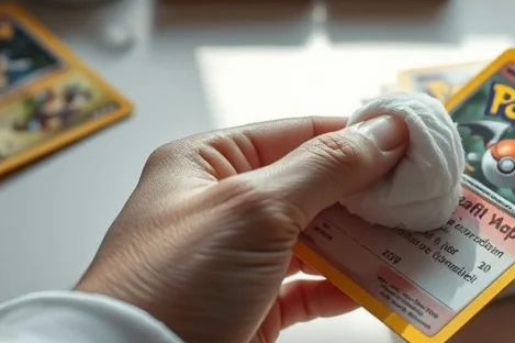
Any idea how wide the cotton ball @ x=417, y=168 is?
I'd estimate 3.9 centimetres.

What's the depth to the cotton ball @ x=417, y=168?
Depth: 53.4 centimetres.

